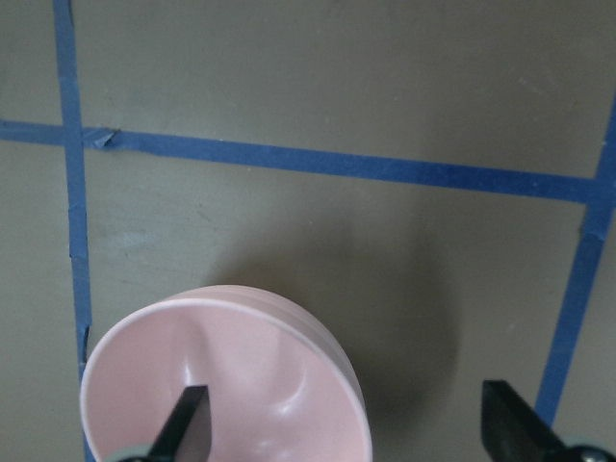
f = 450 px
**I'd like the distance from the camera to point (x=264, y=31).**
184 millimeters.

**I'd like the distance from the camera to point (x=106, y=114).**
206 millimeters.

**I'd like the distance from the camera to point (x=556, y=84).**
169 millimeters.

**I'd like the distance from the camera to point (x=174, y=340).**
214 millimeters.

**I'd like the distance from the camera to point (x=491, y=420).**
139 millimeters.

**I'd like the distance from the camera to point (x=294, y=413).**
219 millimeters.

